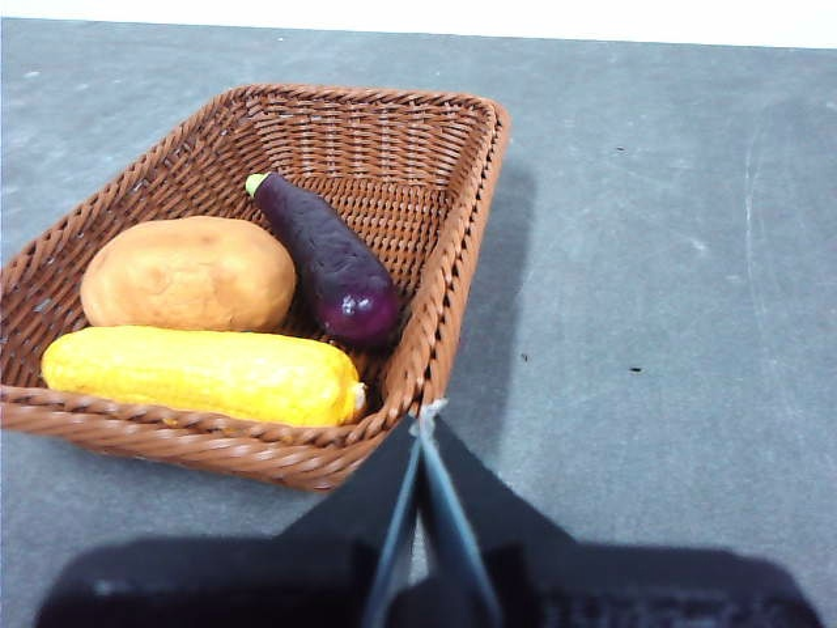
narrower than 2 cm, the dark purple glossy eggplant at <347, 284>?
No
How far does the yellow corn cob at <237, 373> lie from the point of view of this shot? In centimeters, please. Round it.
21 cm
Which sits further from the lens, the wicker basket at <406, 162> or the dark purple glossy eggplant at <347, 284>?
The wicker basket
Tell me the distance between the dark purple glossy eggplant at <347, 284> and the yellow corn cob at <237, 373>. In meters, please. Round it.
0.06 m
